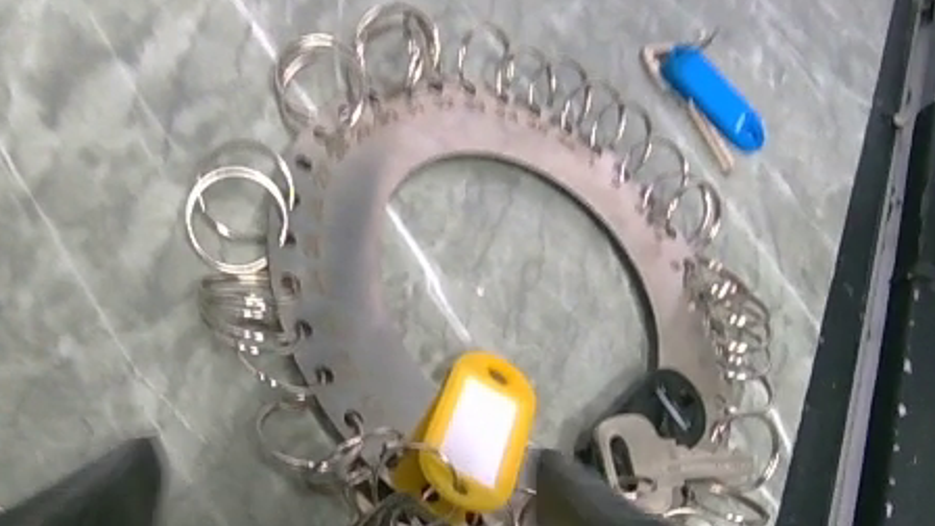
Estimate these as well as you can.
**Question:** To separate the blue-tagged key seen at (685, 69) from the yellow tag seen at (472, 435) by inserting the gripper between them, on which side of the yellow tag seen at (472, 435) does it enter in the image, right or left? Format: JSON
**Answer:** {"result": "right"}

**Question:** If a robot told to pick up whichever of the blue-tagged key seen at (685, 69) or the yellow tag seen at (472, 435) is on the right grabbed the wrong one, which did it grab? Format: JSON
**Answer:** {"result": "the yellow tag"}

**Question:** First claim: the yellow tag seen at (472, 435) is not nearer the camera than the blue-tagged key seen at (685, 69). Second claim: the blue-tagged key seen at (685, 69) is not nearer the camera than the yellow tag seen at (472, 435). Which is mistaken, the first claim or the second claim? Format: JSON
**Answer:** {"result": "the first claim"}

